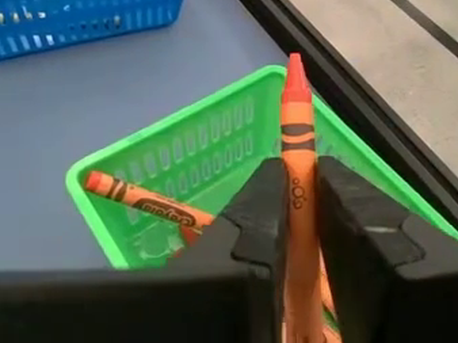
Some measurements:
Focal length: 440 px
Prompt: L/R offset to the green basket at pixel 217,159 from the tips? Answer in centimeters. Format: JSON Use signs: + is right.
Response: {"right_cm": -3.0}

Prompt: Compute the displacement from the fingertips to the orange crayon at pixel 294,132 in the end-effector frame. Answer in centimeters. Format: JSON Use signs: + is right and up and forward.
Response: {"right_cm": -0.2, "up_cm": 1.4, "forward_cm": 0.0}

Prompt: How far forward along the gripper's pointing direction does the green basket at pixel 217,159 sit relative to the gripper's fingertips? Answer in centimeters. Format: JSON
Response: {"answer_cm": 10.6}

